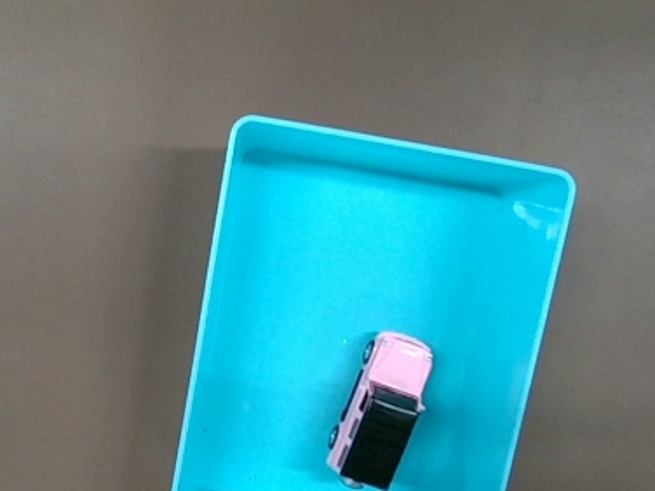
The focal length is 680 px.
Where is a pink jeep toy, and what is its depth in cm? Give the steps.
Pixel: (384, 408)
Endpoints: (350, 486), (411, 338)
Size in the image = √((411 − 350)² + (486 − 338)²) = 160 px
True size ≈ 13.0 cm
Distance = focal length × true size ÷ size in the image = 680 × 13.0 ÷ 160 = 55.2 cm
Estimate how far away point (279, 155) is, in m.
0.55
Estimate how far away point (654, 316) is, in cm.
57.5
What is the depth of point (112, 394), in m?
0.58
